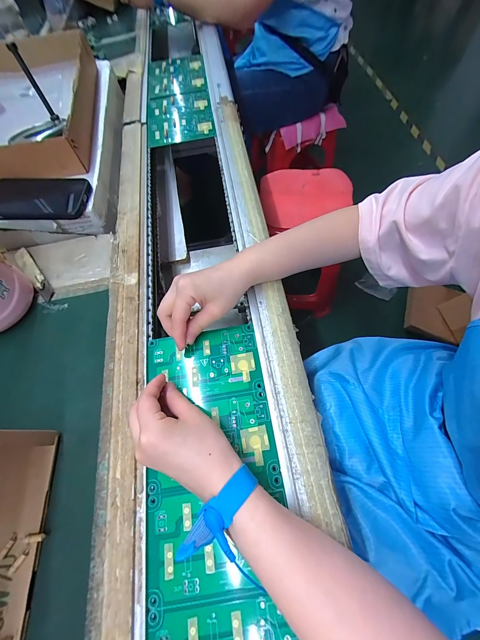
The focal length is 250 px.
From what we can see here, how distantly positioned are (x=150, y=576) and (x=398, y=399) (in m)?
0.391

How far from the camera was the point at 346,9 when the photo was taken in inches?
25.96

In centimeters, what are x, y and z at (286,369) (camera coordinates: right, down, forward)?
(5.4, 5.7, 29.0)

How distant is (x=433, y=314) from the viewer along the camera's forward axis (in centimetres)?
92.7

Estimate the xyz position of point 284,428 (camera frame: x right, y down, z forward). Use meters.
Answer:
(0.047, 0.114, 0.266)

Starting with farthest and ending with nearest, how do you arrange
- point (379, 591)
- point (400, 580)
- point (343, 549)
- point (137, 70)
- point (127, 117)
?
point (137, 70)
point (127, 117)
point (400, 580)
point (343, 549)
point (379, 591)

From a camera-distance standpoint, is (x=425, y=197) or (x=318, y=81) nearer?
(x=425, y=197)

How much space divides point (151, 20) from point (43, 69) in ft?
1.403

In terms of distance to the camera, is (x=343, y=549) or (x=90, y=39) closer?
(x=343, y=549)

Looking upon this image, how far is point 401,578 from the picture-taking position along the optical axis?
1.024 ft

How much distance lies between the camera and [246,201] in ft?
1.326

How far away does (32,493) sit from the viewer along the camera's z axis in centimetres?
25.2

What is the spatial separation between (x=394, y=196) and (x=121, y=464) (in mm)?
437

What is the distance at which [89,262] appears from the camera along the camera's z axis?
1.233ft

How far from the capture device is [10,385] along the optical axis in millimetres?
302

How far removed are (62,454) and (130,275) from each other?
0.228 m

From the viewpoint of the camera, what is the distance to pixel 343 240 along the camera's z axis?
340 mm

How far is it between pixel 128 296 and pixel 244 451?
0.803 ft

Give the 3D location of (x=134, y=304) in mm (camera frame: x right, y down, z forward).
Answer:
(-141, -21, 340)

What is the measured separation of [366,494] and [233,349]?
0.938ft

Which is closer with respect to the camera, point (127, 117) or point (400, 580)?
point (400, 580)

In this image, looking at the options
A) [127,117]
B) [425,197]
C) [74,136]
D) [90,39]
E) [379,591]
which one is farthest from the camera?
[90,39]

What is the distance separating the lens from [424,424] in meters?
0.341
